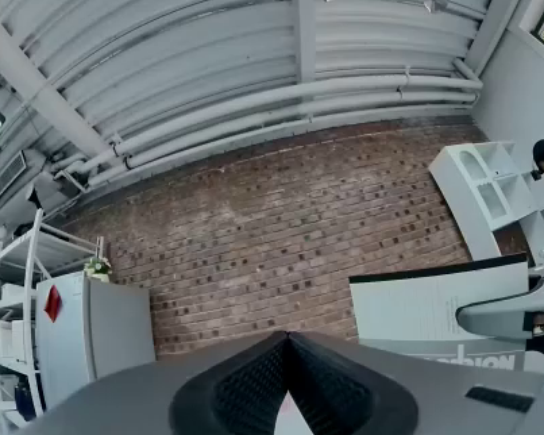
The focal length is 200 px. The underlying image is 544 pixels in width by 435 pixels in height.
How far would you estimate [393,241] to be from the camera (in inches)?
48.26

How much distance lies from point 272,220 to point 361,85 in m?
1.199

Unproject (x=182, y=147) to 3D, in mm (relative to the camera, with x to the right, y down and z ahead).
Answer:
(-700, -547, 1521)

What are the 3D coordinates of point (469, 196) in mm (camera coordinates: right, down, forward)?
(1277, -161, 987)

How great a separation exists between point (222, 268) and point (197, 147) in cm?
95.1

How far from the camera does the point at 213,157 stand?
5.692 ft

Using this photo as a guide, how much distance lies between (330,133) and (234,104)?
0.842 m

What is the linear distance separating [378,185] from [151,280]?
182.8cm

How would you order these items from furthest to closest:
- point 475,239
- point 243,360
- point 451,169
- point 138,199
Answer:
point 138,199
point 451,169
point 475,239
point 243,360

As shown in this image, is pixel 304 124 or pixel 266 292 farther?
pixel 304 124

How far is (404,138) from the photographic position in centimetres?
156.2

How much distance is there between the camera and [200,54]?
1280 millimetres

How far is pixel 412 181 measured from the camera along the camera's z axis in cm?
137.9

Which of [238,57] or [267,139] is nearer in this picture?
[238,57]

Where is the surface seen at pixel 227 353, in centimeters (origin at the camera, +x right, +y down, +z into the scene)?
(-2.1, 5.9, 7.9)

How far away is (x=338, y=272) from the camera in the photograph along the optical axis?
1.206 meters

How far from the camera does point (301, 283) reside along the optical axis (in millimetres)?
1215

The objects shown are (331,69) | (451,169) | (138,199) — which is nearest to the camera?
(451,169)

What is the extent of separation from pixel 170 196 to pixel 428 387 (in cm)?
184.5

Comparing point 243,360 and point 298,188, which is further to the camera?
point 298,188

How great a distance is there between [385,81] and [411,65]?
712 mm

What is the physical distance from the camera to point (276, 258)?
1.302m

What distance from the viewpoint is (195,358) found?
2.88 inches
